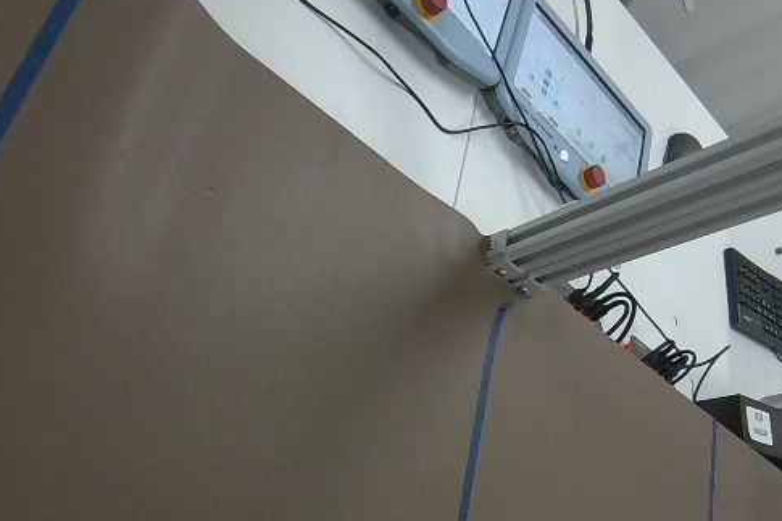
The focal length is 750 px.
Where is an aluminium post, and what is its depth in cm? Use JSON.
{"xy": [721, 183], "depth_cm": 52.0}
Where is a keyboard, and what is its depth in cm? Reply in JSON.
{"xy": [777, 312], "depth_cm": 138.9}
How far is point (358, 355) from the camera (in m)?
0.55
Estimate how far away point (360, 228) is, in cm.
57.4
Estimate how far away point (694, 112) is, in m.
1.32
